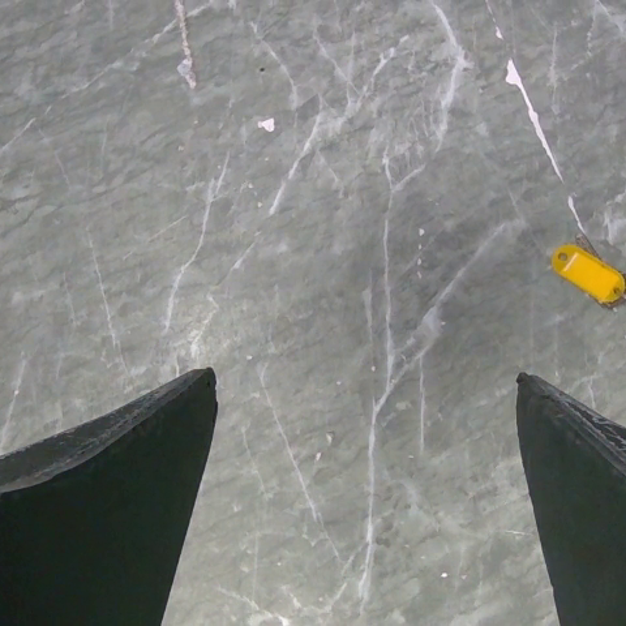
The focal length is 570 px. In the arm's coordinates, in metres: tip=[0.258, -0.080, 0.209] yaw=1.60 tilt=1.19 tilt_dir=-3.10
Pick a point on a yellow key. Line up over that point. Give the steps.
Yellow key: at (597, 279)
Spot straight below the gripper: (386, 443)
Gap right in the image ≈ 0.132 m
Gap up in the image ≈ 0.101 m
Image right, in the arm's axes = (cos(yaw), sin(yaw)) = (cos(1.60), sin(1.60)) = (-0.029, 1.000)
Image up, in the arm's axes = (-sin(yaw), cos(yaw)) = (-1.000, -0.029)
Move = gap right × image right + gap up × image up = 0.132 × (-0.029, 1.000) + 0.101 × (-1.000, -0.029) = (-0.105, 0.129) m
Target = tip + move = (0.258, -0.080) + (-0.105, 0.129) = (0.153, 0.049) m
Length of the move = √((-0.105)² + 0.129²) = 0.166 m
Lined up before the move (within 0.02 m)? 0.166 ≥ 0.02, so no
